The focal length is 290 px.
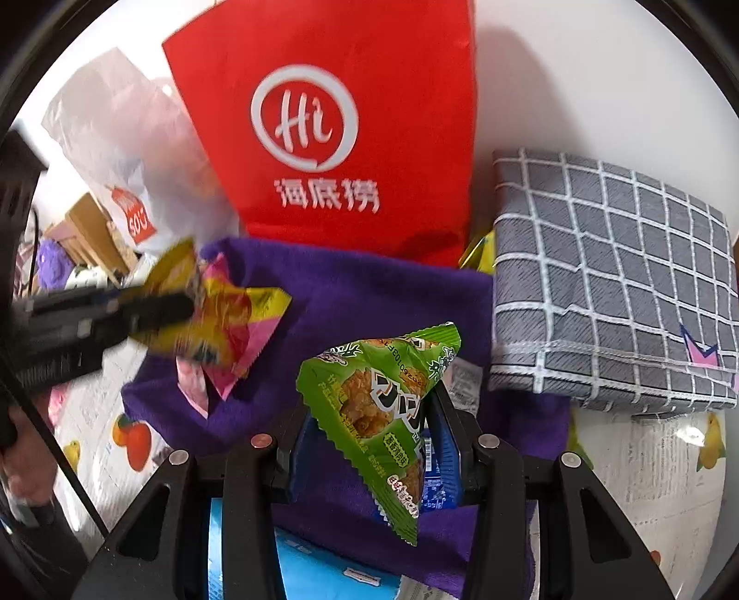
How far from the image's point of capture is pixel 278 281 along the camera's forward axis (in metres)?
0.267

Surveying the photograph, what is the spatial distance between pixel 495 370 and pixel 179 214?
1.079 feet

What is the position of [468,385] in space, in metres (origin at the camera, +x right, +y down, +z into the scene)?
(0.061, 0.047, 0.175)

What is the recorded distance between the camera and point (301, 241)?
25.7 centimetres

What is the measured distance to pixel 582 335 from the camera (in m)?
0.146

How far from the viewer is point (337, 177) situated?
0.187 metres

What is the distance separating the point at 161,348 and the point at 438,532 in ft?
0.633

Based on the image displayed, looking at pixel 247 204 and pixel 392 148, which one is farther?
pixel 247 204

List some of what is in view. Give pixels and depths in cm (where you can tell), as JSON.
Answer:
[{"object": "red Hi bag", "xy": [333, 138], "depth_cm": 15.9}, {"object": "green snack packet", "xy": [379, 406], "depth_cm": 8.5}, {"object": "grey checked fabric box", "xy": [609, 286], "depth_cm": 16.0}, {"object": "blue package", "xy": [323, 573]}, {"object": "white Miniso bag", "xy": [124, 153]}, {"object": "fruit-print table cover", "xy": [647, 470]}]

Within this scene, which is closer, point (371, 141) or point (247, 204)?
point (371, 141)

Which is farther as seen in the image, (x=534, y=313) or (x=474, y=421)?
(x=534, y=313)

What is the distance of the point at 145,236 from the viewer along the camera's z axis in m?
0.259

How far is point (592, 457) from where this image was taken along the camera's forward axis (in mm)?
144

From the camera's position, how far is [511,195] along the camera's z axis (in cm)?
20.4

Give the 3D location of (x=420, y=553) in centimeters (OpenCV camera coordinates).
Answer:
(2.7, 14.1, 12.3)

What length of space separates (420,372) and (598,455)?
178 millimetres

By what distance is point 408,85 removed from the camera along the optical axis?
4.68 inches

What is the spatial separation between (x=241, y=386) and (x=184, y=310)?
105mm
